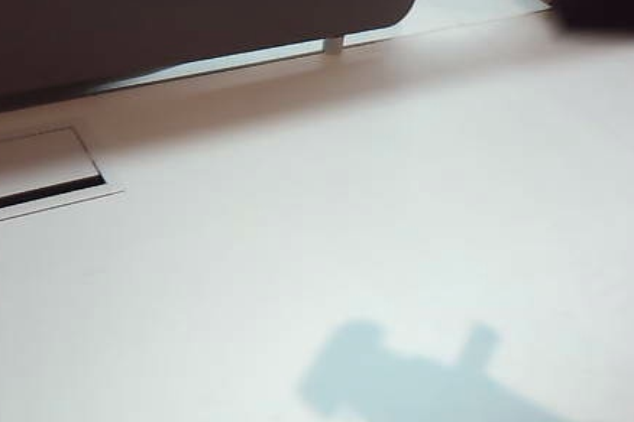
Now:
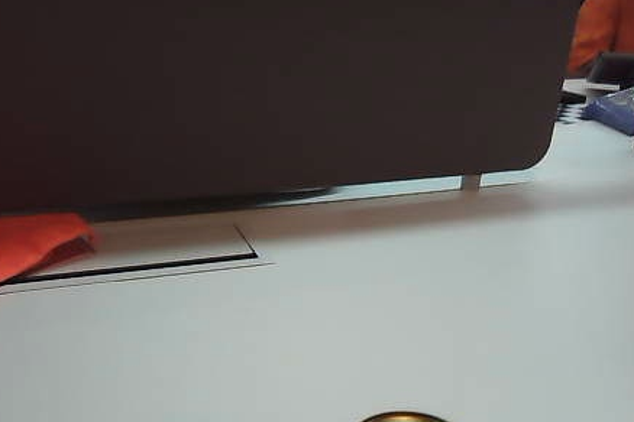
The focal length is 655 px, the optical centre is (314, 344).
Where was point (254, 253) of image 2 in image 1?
[99, 176]
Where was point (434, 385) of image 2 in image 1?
[298, 358]
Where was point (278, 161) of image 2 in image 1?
[112, 43]
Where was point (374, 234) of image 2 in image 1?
[230, 135]
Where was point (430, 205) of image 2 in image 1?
[289, 81]
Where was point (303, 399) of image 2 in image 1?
[172, 392]
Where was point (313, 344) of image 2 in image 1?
[177, 314]
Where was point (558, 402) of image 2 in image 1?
[407, 368]
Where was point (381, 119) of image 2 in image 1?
out of view
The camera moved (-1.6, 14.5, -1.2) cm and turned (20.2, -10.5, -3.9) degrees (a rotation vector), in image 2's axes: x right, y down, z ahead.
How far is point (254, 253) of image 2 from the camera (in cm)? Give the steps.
Same point in image 1: (99, 176)
Lens distortion: small
Without the rotation = (99, 176) rotated by (-20.2, 10.5, 3.9) degrees = (234, 404)
Shift in y = 404 − 253 = 151 px
Pixels from centre = 404 − 344 = 60 px
Depth = (focal length × move down − pixels from centre × move ahead) / shift = (655 × 14.5 − 60 × (-1.2)) / 151 = (9497.5 − (-72)) / 151 = 9569.5 / 151 = 63.4 cm
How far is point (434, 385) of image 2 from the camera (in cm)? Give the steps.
Same point in image 1: (298, 358)
Lens distortion: small
Without the rotation = (298, 358) rotated by (-20.2, 10.5, 3.9) degrees = (414, 606)
Shift in y = 606 − 385 = 221 px
Pixels from centre = 606 − 344 = 262 px
Depth = (focal length × move down − pixels from centre × move ahead) / shift = (655 × 14.5 − 262 × (-1.2)) / 221 = (9497.5 − (-314.4)) / 221 = 9811.9 / 221 = 44.4 cm
